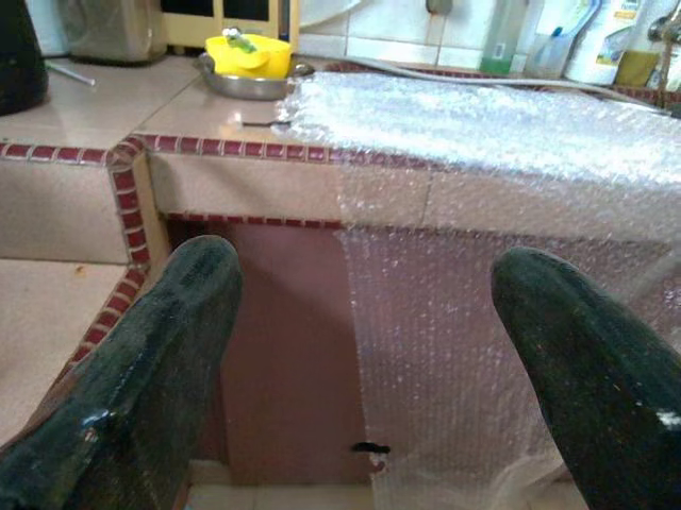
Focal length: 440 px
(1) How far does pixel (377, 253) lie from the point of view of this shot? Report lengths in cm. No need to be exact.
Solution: ~45 centimetres.
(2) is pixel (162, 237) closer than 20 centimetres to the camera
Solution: No.
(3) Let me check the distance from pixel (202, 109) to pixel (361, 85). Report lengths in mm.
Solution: ~180 millimetres.
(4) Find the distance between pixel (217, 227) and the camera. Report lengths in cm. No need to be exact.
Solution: ~47 centimetres.
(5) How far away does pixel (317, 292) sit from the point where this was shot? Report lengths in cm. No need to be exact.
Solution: ~51 centimetres.
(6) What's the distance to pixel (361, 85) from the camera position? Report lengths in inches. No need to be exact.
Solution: ~19 inches.
